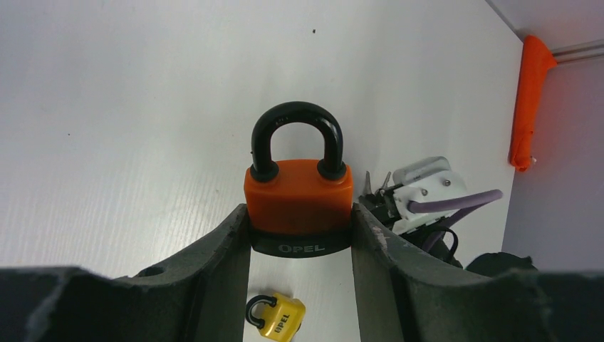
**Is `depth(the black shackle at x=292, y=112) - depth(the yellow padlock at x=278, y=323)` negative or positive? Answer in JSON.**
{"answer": "negative"}

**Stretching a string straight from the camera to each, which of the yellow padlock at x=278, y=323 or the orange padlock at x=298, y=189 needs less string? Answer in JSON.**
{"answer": "the orange padlock"}

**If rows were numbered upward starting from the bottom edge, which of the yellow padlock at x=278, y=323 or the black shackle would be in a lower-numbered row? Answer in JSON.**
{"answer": "the yellow padlock"}

